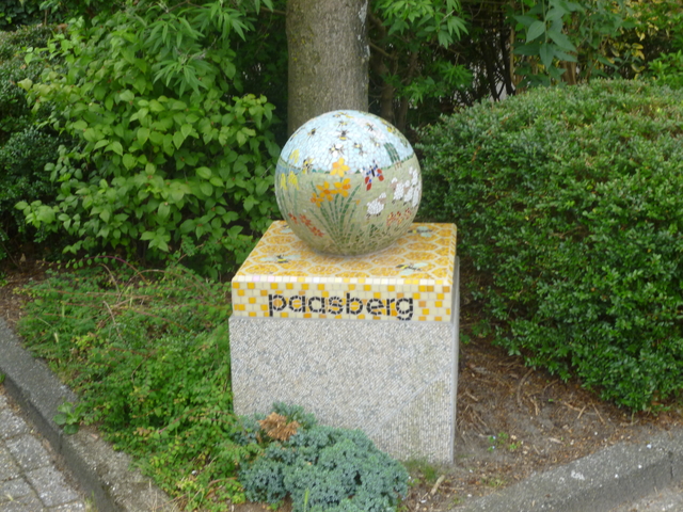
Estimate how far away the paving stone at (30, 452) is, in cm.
322.4
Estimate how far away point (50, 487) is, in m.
3.01
